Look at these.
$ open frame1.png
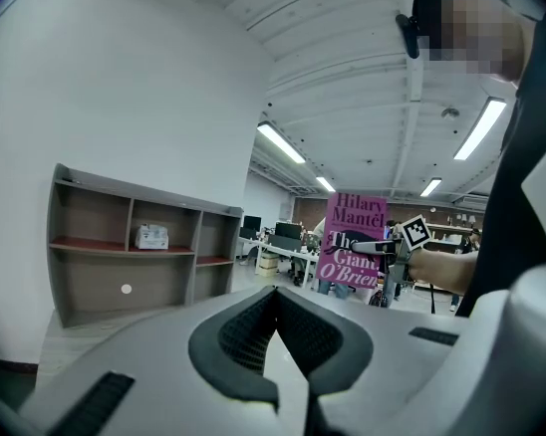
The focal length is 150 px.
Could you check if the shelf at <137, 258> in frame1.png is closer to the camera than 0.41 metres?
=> No
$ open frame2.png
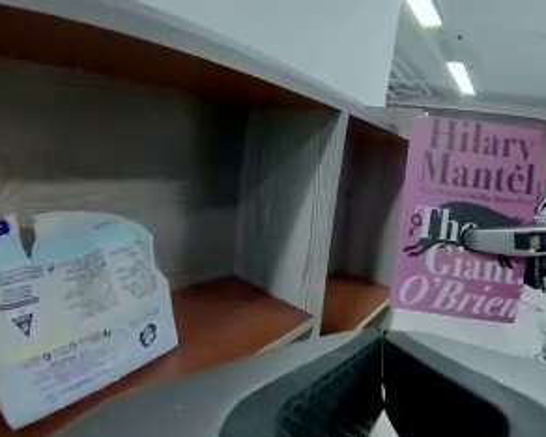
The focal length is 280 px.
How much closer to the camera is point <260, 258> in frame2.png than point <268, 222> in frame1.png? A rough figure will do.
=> 4.6 metres
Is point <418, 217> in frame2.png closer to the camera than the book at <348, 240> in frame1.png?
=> Yes
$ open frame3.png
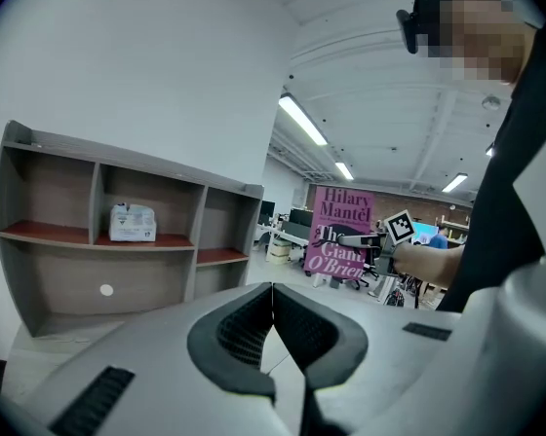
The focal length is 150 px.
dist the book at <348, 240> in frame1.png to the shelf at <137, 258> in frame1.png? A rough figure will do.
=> Approximately 0.9 metres
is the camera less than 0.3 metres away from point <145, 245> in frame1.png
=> No
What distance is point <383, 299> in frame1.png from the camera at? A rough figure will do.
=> Approximately 1.9 metres
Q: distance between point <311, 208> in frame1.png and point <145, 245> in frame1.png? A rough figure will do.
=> Approximately 5.0 metres
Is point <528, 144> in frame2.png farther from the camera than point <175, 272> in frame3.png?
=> No
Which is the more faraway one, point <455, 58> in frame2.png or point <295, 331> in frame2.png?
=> Point <455, 58> in frame2.png
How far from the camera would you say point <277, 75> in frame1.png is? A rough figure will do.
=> Approximately 1.3 metres
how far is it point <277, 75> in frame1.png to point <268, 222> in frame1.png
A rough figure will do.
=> Approximately 4.0 metres
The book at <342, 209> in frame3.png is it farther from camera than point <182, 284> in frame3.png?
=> No
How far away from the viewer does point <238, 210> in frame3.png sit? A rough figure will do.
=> Approximately 0.7 metres
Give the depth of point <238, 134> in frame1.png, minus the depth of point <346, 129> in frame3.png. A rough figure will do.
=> -1.4 metres
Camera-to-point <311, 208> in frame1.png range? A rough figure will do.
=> Approximately 5.1 metres
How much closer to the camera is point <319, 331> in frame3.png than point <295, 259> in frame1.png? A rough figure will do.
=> 3.2 metres
